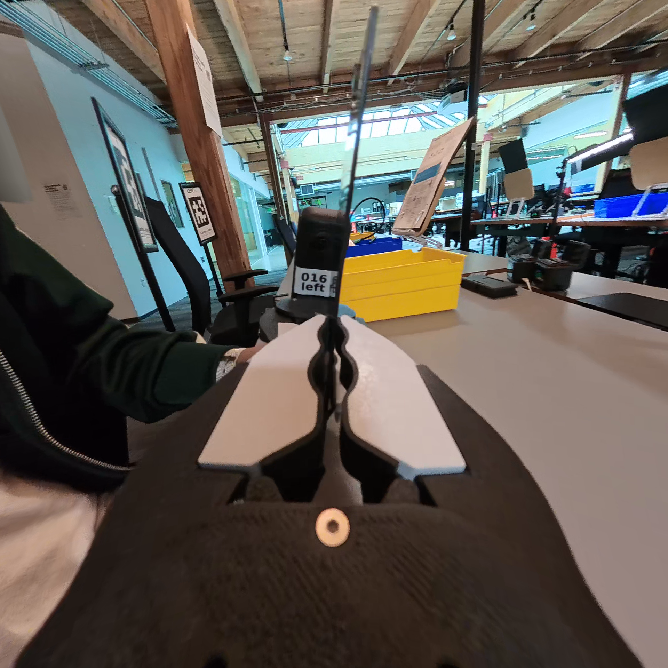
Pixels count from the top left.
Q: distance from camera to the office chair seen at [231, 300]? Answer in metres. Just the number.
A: 1.03
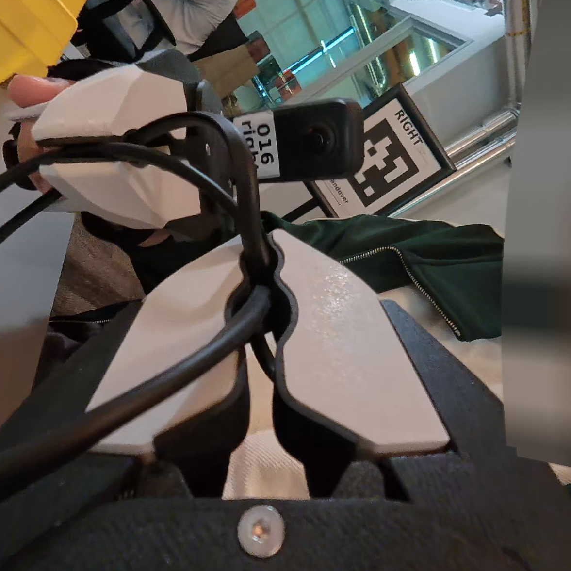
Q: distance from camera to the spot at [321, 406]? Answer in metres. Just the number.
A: 0.07
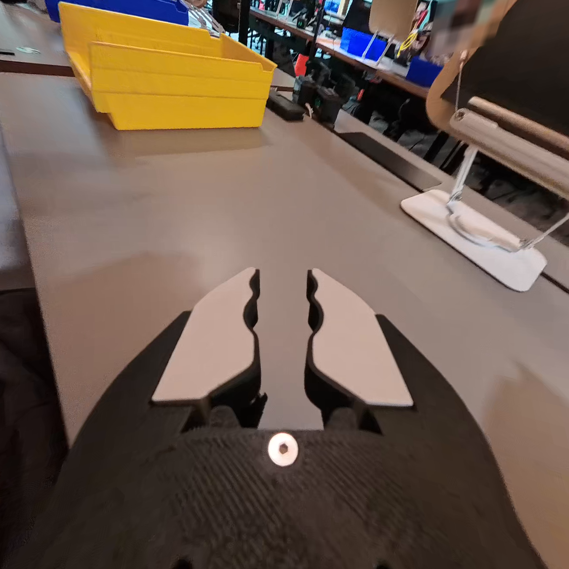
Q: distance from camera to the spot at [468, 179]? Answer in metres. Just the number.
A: 2.56
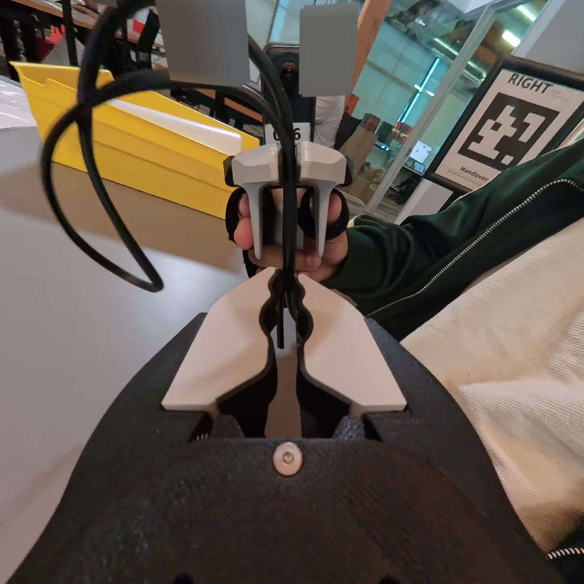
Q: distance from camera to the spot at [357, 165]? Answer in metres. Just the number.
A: 4.12
